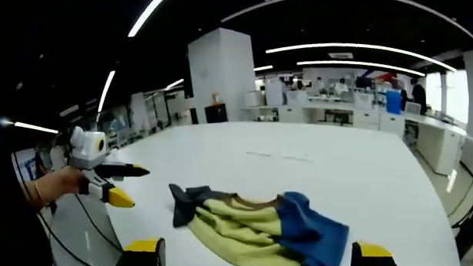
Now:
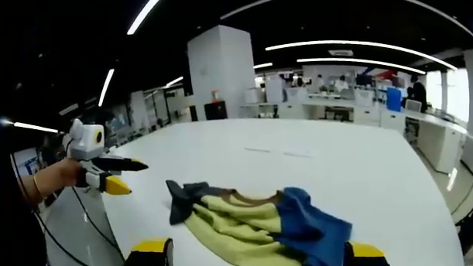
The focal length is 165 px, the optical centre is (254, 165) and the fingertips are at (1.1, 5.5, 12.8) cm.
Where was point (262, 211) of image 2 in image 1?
[263, 214]
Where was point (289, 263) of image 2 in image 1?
[289, 264]
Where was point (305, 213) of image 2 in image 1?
[304, 216]
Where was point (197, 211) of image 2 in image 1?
[199, 214]
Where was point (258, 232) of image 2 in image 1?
[259, 234]
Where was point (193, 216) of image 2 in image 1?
[195, 219]
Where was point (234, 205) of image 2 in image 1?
[236, 208]
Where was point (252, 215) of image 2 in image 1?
[253, 218]
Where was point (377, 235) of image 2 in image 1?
[375, 235]
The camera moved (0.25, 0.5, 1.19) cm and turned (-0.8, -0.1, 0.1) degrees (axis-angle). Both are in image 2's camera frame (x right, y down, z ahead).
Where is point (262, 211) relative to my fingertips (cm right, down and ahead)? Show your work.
In image 1: (263, 214)
Lens distortion: small
With the camera's turn undone = (263, 214) rotated by (0.8, 0.1, -0.1) degrees = (263, 211)
Shift in x = 263 - 262 = 1 px, too small to triangulate
Estimated depth ≈ 27.5 cm
Right of the camera ≈ 1.5 cm
Down from the camera ≈ 7.9 cm
Offset = (right, down, depth) - fingertips = (1.5, 7.9, 27.5) - (1.1, 5.5, 12.8) = (0.4, 2.4, 14.7) cm
Is that point where the fingertips would close? no
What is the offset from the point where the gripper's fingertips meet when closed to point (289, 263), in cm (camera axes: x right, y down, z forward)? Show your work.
In image 1: (289, 264)
Lens distortion: too large to triangulate
Estimated depth ≈ 20.6 cm
Right of the camera ≈ 5.2 cm
Down from the camera ≈ 14.3 cm
Offset = (right, down, depth) - fingertips = (5.2, 14.3, 20.6) - (1.1, 5.5, 12.8) = (4.1, 8.8, 7.8) cm
Is that point where the fingertips would close? no
